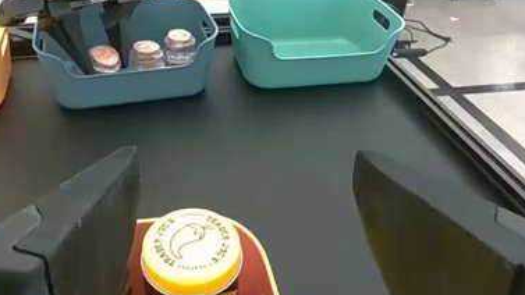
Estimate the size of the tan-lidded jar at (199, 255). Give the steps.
Physical span ≈ 4.8 cm
Edge pixels: (141, 258), (241, 254)
Span in the image = sqrt((241 - 141)^2 + (258 - 254)^2) = 100 px
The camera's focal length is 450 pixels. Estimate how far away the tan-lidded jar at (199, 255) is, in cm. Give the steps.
Depth = focal length * physical span / span in the image = 450 * 4.8 / 100 = 21.6 cm
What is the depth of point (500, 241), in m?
0.063
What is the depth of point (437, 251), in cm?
7.4
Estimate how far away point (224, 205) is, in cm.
39.3
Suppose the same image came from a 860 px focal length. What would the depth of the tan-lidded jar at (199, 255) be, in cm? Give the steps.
Depth = focal length * physical span / span in the image = 860 * 4.8 / 100 = 41.3 cm
